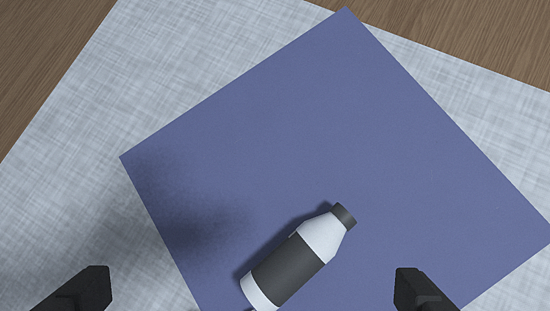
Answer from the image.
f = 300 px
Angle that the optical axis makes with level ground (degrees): 75°
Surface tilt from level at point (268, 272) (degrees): 26°
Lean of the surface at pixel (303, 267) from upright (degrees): 66°
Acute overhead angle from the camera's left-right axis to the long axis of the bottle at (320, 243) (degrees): 41°
